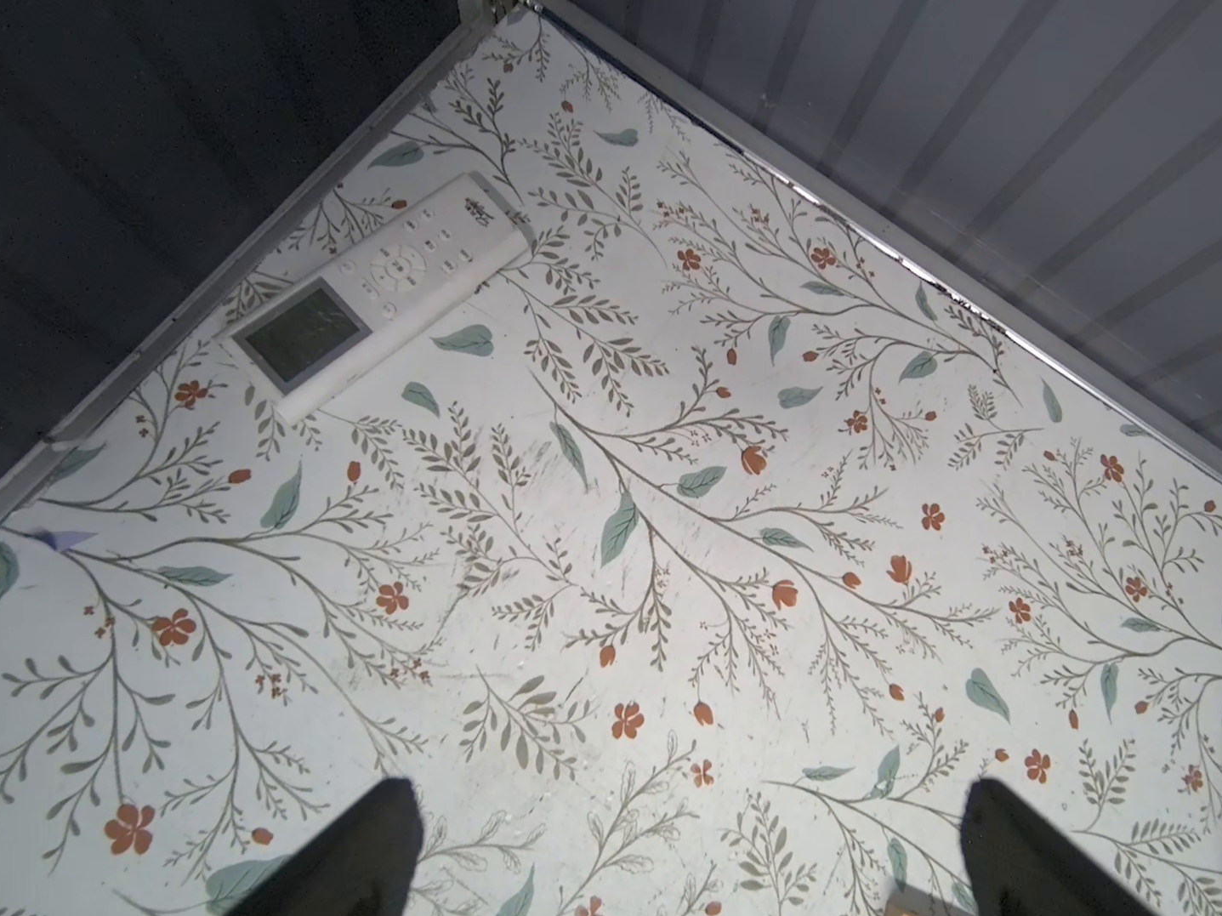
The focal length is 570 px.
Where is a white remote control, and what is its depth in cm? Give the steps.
Location: (344, 318)
Edge pixels: (252, 383), (501, 206)
Apparent size = √((501 - 252)² + (383 - 206)²) = 305 px
True size ≈ 15.3 cm
Distance from the camera = focal length · true size / apparent size = 570 · 15.3 / 305 = 28.6 cm
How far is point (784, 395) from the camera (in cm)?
35.2
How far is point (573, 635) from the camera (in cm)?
29.1
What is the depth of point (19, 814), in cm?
23.0
